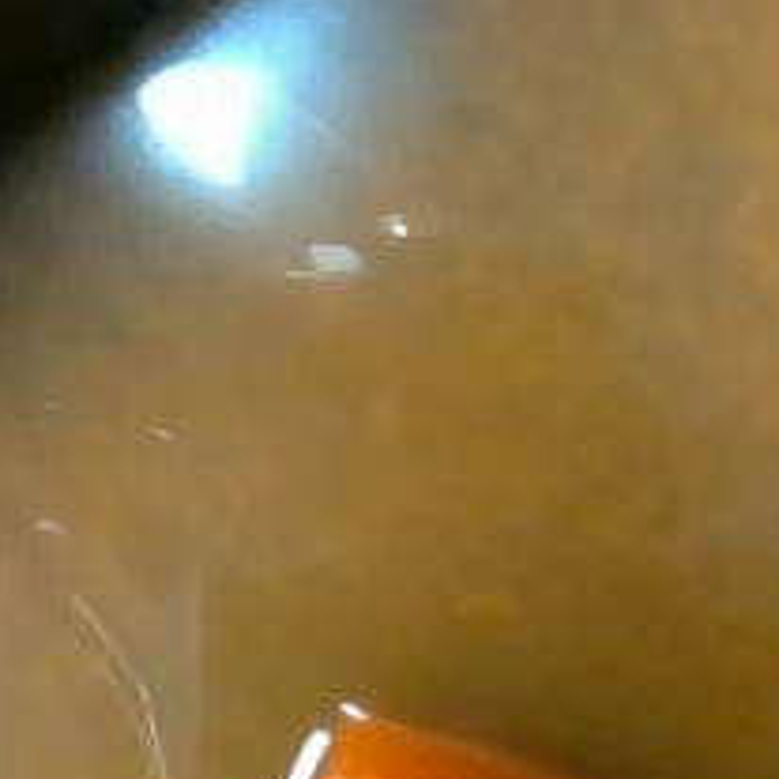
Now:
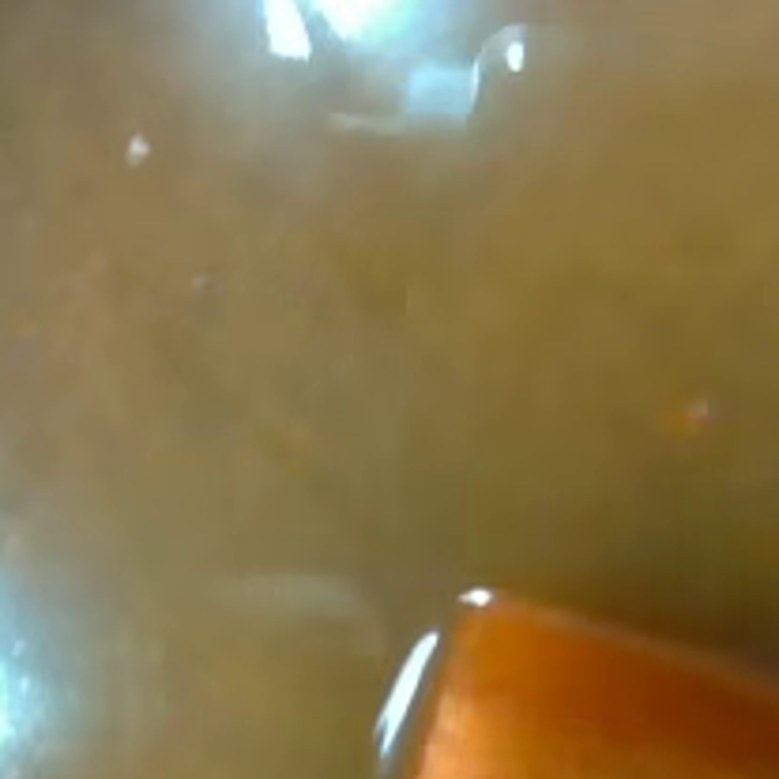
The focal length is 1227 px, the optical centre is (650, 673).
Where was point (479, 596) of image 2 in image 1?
[352, 711]
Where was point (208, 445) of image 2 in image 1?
[173, 611]
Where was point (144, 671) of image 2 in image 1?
[120, 756]
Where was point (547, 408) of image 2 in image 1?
[394, 592]
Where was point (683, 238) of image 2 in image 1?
[481, 492]
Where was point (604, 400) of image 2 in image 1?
[430, 588]
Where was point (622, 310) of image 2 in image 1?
[443, 534]
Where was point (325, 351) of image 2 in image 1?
[253, 554]
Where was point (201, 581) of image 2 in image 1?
[163, 697]
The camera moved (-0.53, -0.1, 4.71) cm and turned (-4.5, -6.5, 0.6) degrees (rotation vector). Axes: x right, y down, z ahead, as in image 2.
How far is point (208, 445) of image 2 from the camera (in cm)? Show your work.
In image 1: (173, 611)
Lens distortion: small
With the camera's turn undone = (173, 611) rotated by (4.5, 6.5, -0.6) degrees = (323, 522)
Shift in x = 323 - 208 = 115 px
Pixels from centre = 323 - 650 = -327 px
Depth = (focal length * move right - pixels from centre * move ahead) / shift = (1227 * (-0.53) - (-327) * 4.71) / 115 = (-650.31 - (-1540.17)) / 115 = 889.86 / 115 = 7.7 cm
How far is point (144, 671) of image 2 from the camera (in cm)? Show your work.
In image 1: (120, 756)
Lens distortion: small
With the camera's turn undone = (120, 756) rotated by (4.5, 6.5, -0.6) degrees = (280, 663)
Shift in x = 280 - 144 = 136 px
Pixels from centre = 280 - 650 = -370 px
Depth = (focal length * move right - pixels from centre * move ahead) / shift = (1227 * (-0.53) - (-370) * 4.71) / 136 = (-650.31 - (-1742.7)) / 136 = 1092.39 / 136 = 8.0 cm
